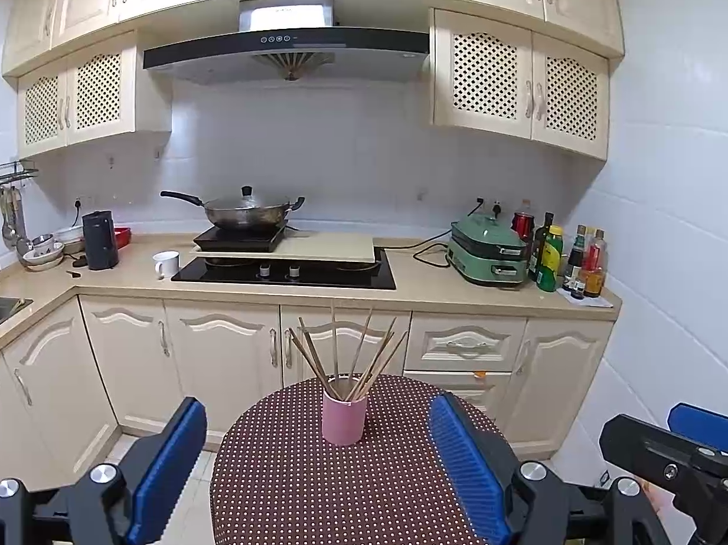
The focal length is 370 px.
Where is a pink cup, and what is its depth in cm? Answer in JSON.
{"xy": [343, 418], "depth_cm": 61.2}
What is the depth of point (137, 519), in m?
0.07
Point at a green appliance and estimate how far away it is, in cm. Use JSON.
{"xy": [487, 253], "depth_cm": 109.9}
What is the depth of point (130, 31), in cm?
95.2
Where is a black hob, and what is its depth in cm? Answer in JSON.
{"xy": [205, 269], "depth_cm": 124.5}
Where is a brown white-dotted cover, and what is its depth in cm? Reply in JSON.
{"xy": [356, 543], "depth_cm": 44.8}
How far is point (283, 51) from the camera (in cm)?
85.0
